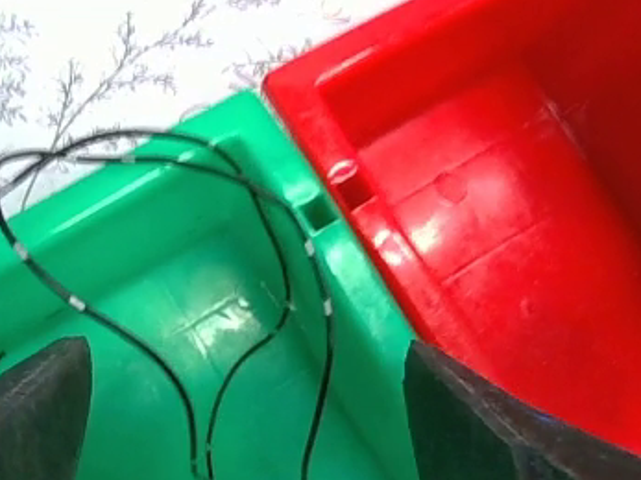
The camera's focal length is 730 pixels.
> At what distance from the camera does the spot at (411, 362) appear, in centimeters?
Its depth is about 14.2cm.
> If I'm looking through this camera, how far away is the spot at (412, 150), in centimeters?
Approximately 25.5cm.
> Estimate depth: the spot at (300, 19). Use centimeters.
Depth: 26.2cm.
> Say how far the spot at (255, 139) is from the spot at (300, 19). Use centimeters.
About 11.1cm apart.
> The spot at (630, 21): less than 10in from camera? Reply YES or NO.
YES
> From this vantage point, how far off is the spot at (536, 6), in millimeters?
About 211mm.
